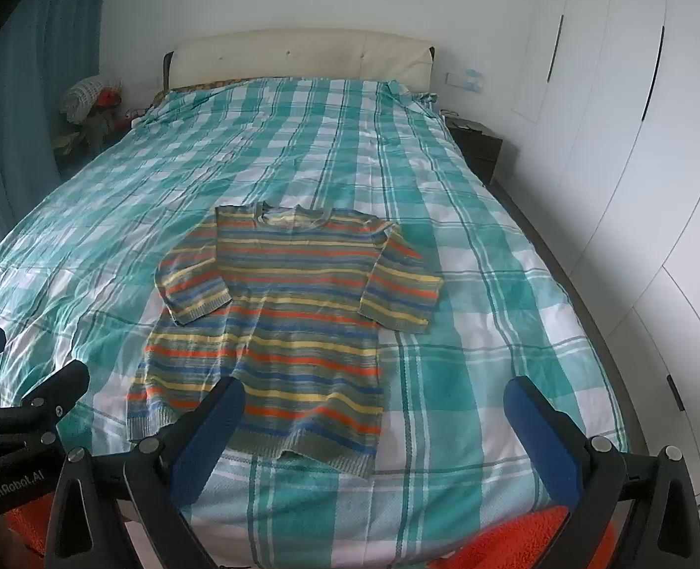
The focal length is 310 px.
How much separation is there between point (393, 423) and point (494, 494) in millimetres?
159

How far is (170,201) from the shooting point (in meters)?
0.70

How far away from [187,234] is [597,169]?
1.49 m

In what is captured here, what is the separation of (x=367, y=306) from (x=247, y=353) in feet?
0.63

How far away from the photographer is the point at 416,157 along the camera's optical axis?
0.98 meters

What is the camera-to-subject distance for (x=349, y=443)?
31.2 cm

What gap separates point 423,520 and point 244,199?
28.50 inches

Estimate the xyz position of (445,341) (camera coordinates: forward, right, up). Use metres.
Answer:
(0.431, 0.140, -0.084)

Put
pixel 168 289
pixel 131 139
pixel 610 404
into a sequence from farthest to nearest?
pixel 131 139, pixel 168 289, pixel 610 404

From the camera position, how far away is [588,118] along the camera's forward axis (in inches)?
36.65

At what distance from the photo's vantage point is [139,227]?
1.988ft

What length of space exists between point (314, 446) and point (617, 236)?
49.25 inches

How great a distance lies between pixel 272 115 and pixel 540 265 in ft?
4.41

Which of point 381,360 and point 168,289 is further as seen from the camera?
point 168,289

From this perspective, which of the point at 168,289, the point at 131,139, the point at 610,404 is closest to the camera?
the point at 610,404

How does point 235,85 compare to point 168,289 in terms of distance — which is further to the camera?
point 235,85

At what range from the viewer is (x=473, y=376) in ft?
1.27

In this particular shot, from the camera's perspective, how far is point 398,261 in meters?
0.53

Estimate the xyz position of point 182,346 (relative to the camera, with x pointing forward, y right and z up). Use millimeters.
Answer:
(396, -246, -88)

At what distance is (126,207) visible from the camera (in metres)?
0.68

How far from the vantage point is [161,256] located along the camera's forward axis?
535 millimetres

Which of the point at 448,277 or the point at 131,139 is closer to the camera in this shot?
the point at 448,277

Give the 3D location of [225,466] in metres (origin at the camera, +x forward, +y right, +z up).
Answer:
(0.285, -0.146, -0.204)
